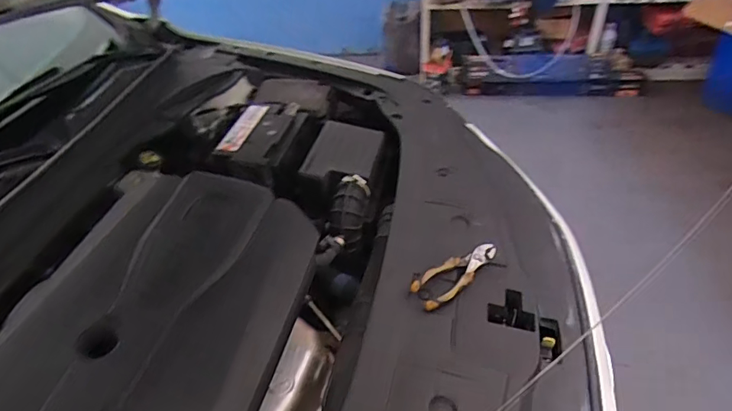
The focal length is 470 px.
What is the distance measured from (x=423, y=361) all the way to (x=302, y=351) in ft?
0.870

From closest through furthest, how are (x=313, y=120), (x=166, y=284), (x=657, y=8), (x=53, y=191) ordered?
1. (x=166, y=284)
2. (x=53, y=191)
3. (x=313, y=120)
4. (x=657, y=8)

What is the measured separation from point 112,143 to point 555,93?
93.61 inches

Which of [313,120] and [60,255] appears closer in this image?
[60,255]

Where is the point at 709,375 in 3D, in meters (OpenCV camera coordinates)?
(1.051, 0.520, 1.447)

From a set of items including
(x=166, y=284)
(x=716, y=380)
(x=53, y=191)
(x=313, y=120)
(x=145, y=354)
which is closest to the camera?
(x=145, y=354)

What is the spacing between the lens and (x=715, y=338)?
1.538 meters

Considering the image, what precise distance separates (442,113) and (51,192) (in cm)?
94.8

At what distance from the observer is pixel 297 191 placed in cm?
106.6

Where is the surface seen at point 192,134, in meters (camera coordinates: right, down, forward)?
(-0.451, -0.183, 1.229)

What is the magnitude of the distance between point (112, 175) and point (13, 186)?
239mm

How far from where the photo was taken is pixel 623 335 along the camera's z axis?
5.064 ft

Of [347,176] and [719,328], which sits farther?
[719,328]

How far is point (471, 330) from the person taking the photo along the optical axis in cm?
78.0

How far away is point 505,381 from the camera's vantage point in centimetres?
71.4

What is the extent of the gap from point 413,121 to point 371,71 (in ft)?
0.758

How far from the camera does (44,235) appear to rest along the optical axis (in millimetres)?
1013

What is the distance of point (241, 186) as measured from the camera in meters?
0.907

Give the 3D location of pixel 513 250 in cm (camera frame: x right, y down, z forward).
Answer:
(28.5, 8.6, 91.5)

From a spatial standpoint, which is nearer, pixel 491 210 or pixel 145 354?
pixel 145 354

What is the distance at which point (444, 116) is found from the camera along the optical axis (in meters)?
1.262

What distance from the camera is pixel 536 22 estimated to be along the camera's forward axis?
2.560m

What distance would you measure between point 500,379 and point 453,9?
7.238 feet
